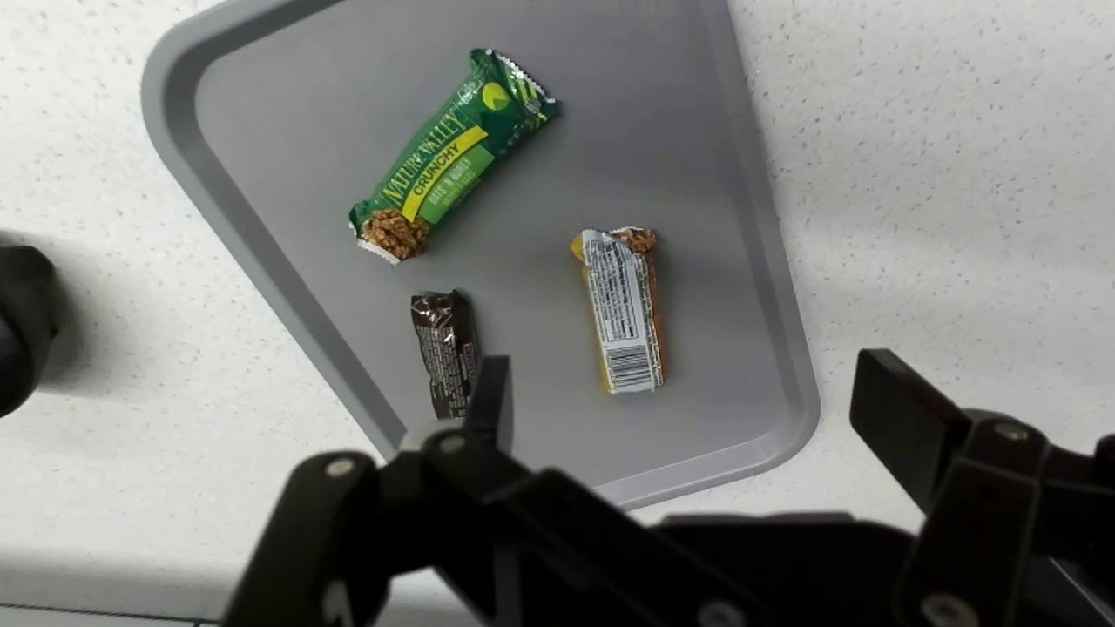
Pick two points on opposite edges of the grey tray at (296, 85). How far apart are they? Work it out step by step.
Actual size ~ 32.8 cm
Edge pixels: (233, 253), (784, 253)
Size in the image = 784 - 233 = 551 px
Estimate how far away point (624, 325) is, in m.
0.39
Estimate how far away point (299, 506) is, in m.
0.10
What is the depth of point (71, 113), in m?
0.35
